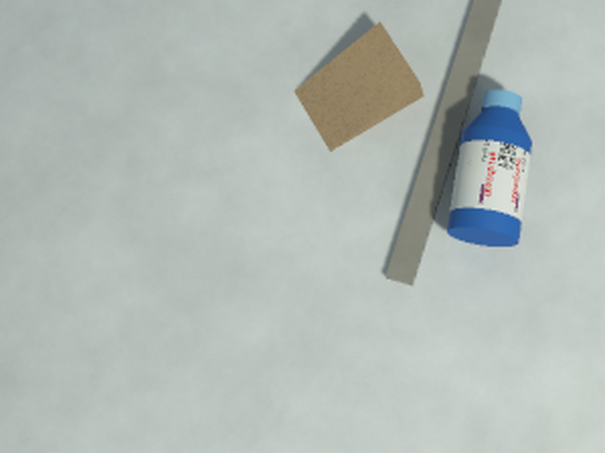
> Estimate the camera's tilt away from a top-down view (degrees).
19°
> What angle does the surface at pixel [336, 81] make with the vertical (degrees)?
71°
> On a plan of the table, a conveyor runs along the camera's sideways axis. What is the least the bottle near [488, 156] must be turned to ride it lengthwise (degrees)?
79°
